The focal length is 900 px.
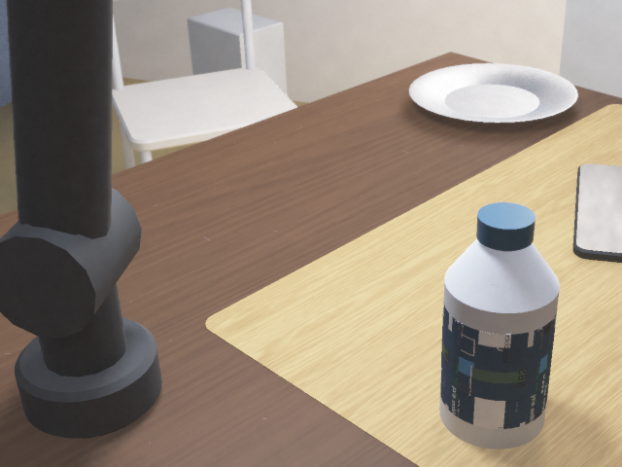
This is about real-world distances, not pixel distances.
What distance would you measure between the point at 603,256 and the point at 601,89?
2.247ft

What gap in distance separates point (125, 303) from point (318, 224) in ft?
0.590

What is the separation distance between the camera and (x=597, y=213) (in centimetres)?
73.4

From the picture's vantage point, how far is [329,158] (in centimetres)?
87.0

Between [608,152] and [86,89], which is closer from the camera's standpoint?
[86,89]

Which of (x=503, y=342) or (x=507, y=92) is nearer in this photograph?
(x=503, y=342)

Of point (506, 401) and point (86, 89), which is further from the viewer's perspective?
point (506, 401)

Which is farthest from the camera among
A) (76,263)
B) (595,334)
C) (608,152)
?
(608,152)

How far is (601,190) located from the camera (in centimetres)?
76.9

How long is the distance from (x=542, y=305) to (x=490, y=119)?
1.521ft

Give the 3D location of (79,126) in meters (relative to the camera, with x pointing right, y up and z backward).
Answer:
(-0.117, 0.054, -0.455)

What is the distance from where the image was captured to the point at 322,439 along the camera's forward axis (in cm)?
52.7

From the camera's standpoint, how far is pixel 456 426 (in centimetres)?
52.0

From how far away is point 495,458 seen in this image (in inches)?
19.96

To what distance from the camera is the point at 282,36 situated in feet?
9.143

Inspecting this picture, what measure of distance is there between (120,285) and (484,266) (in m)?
0.317

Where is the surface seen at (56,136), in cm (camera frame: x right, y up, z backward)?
(-12.8, 4.9, -45.4)

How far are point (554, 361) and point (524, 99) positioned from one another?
1.499 ft

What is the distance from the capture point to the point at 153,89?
8.107 ft

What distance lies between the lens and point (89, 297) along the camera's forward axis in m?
0.486

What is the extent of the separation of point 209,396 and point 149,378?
43 millimetres

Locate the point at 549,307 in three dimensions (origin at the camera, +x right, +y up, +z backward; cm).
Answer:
(12.6, -3.9, -47.7)

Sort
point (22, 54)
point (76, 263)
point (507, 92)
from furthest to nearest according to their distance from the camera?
point (507, 92) → point (76, 263) → point (22, 54)
